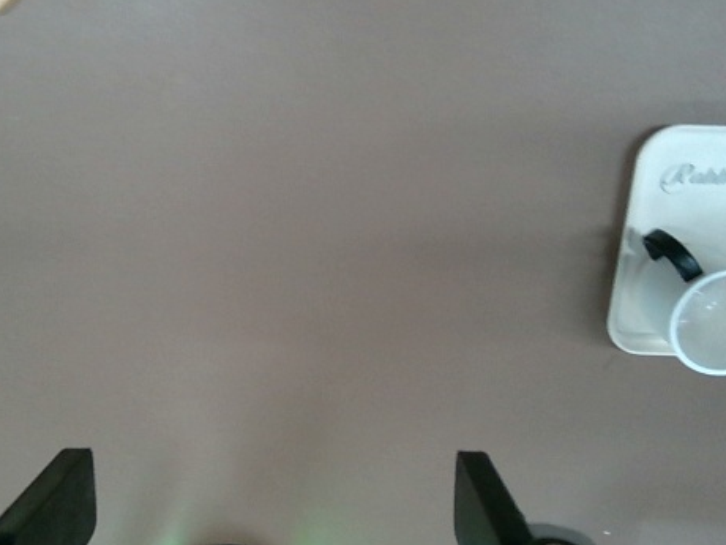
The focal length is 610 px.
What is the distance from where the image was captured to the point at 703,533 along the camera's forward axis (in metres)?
0.710

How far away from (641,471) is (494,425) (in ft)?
0.552

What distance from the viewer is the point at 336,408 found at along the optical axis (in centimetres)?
65.0

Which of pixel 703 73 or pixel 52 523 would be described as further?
pixel 703 73

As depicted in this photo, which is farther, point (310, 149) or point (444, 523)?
point (444, 523)

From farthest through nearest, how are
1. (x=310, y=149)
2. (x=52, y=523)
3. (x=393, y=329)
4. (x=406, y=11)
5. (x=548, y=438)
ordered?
(x=548, y=438) > (x=393, y=329) > (x=310, y=149) > (x=406, y=11) > (x=52, y=523)

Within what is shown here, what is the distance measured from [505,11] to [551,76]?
0.069m

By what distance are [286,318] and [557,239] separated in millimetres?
273

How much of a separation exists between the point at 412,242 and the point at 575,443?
284mm

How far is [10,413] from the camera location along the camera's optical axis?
64.6cm

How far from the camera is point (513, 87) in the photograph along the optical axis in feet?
1.787

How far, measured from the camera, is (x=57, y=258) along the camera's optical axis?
587 millimetres

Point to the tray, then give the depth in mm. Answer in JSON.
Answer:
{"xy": [711, 206], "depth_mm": 584}

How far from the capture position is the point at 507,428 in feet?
2.173

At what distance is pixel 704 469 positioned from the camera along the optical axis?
683 millimetres

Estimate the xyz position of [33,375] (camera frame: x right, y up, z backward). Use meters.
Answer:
(-0.353, -0.110, -0.631)

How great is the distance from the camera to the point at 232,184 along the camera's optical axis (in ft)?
1.860

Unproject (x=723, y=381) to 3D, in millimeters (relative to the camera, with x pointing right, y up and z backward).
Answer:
(363, -109, -649)
